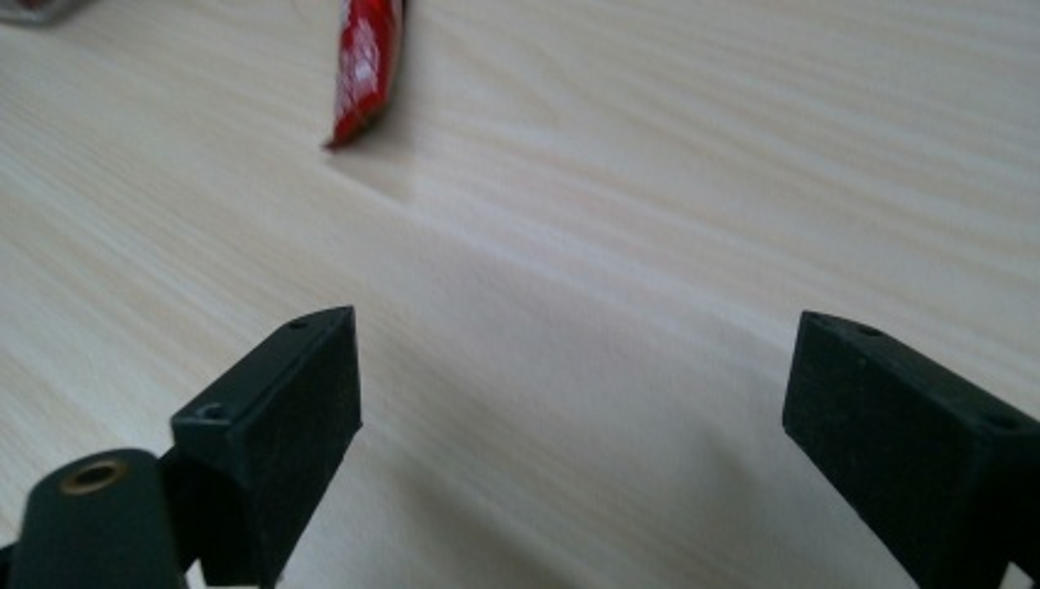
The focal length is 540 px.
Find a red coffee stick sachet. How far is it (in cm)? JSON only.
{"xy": [366, 35], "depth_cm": 14.8}
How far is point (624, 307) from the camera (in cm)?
13.0
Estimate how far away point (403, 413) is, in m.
0.119
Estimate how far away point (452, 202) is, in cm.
14.5
